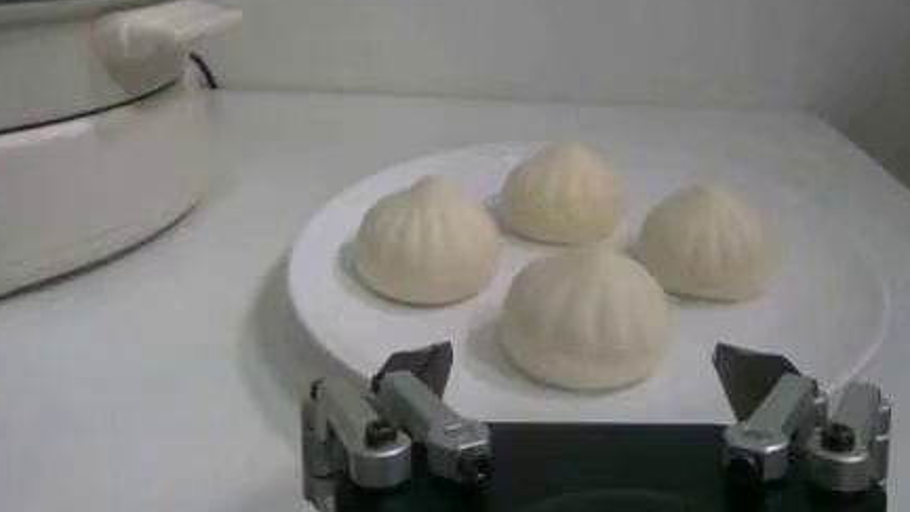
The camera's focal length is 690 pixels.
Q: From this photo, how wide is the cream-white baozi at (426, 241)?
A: 7.4 centimeters
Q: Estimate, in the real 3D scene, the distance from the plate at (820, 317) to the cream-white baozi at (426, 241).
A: 19.8 centimeters
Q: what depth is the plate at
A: 34.1 centimeters
